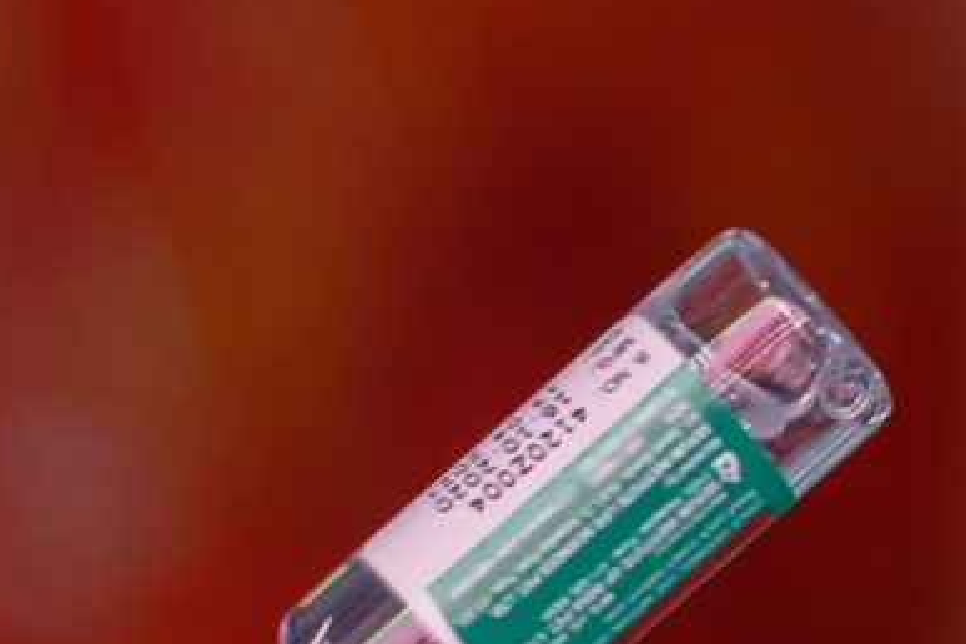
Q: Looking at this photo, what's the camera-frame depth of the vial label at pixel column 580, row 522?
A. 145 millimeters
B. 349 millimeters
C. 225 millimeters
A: C. 225 millimeters
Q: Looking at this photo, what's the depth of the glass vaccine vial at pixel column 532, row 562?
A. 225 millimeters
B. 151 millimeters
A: A. 225 millimeters
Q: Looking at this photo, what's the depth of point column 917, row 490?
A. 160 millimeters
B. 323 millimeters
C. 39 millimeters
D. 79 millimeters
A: B. 323 millimeters
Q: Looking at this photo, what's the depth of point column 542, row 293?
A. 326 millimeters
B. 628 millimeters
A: A. 326 millimeters
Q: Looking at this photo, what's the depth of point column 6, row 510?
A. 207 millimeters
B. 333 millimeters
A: B. 333 millimeters
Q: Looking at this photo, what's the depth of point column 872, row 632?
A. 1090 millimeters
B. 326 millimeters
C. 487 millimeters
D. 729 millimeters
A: B. 326 millimeters
